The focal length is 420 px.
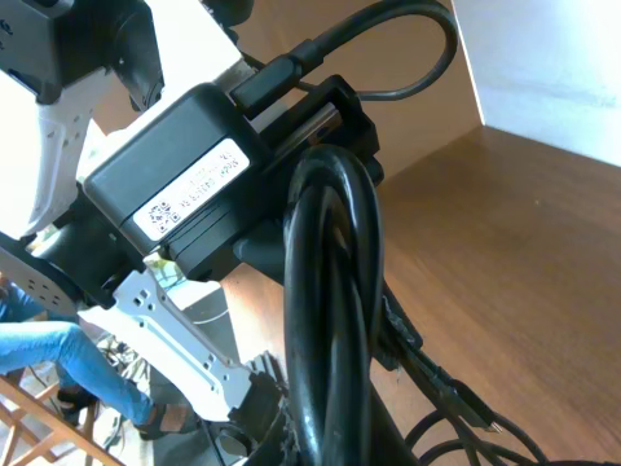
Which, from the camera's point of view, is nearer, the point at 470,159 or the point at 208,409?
the point at 208,409

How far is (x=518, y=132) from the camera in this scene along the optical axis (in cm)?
98.9

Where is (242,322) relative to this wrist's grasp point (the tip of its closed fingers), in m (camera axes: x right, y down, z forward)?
(-0.146, 0.153, 0.797)

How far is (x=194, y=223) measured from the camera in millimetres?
166

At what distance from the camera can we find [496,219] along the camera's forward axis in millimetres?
790

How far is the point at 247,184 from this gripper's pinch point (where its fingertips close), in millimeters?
94

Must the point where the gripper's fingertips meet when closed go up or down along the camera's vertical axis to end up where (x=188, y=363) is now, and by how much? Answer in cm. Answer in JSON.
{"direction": "down", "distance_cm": 10.3}

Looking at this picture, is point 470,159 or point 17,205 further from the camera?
point 470,159

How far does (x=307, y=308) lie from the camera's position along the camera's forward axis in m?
0.076

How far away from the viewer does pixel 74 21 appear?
0.203 meters

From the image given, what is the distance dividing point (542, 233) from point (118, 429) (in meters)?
2.050

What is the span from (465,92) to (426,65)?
0.453ft

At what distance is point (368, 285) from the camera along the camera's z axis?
0.082 meters

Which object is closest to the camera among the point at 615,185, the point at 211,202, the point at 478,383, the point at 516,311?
the point at 211,202

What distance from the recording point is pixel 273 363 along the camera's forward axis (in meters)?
0.757

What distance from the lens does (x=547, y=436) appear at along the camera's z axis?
1.527 ft

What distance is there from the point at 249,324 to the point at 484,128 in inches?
30.59

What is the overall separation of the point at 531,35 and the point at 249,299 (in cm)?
80.4

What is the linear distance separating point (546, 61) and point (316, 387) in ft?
3.071

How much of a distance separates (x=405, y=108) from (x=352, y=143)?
0.884 meters

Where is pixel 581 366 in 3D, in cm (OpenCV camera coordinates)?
(34.5, 17.0, 50.7)

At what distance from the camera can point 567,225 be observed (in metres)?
0.697

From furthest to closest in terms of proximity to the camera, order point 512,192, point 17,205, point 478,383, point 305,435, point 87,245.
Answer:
point 512,192 → point 478,383 → point 87,245 → point 17,205 → point 305,435

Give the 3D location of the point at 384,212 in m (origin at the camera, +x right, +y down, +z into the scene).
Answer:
(0.176, -0.047, 0.974)

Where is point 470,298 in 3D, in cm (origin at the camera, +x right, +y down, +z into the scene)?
(26.3, 10.7, 67.3)

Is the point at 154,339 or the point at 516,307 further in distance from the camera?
the point at 516,307

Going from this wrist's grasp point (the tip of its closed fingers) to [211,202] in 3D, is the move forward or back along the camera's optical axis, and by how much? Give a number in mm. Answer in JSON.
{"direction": "forward", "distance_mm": 69}
